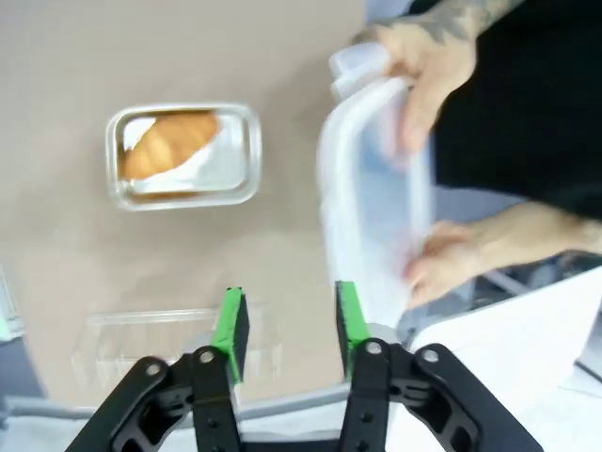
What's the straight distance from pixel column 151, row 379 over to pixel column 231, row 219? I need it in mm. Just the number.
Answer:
402
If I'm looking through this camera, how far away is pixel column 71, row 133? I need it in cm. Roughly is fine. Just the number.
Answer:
38
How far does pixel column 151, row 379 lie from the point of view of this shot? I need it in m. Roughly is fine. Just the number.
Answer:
0.09
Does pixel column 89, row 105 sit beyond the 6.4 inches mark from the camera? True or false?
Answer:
True.
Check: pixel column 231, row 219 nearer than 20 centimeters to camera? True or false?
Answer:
False.
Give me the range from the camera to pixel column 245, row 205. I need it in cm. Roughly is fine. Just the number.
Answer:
48
